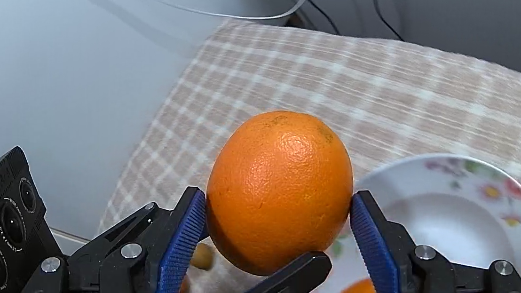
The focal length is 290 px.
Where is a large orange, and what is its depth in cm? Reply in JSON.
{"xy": [281, 177], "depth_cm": 10.1}
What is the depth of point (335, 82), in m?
0.283
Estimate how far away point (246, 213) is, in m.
0.101
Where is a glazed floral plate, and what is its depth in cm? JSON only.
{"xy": [461, 206], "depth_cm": 15.9}
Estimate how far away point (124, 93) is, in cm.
40.6
